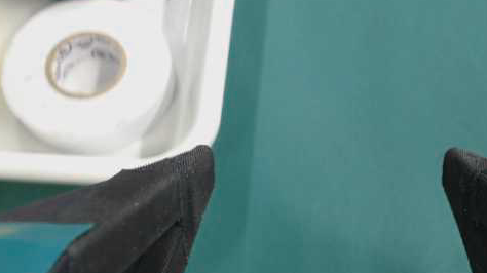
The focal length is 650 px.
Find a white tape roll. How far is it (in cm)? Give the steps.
Location: (87, 68)
Endpoints: (32, 130), (148, 15)
Size in pixels = √((148 - 32)² + (130 - 15)²) = 163 px
Actual size ≈ 7.7 cm
Distance = focal length × actual size / size in pixels = 650 × 7.7 / 163 = 30.7 cm
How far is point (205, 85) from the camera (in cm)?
27.5
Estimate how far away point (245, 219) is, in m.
0.29
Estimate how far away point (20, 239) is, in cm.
9.7
